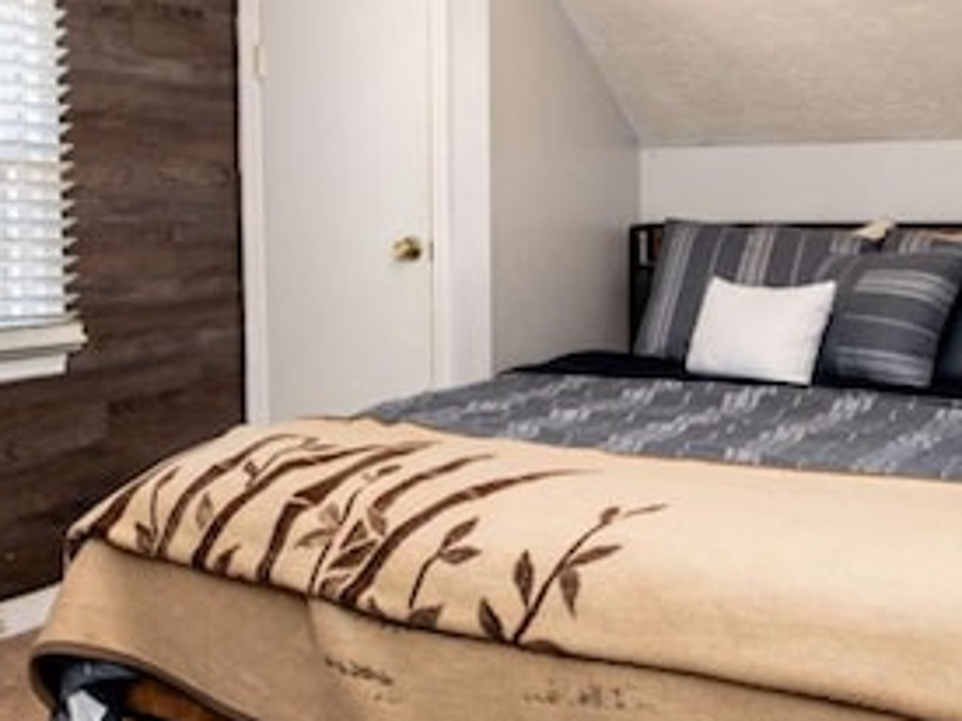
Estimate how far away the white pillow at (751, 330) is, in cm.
327.3
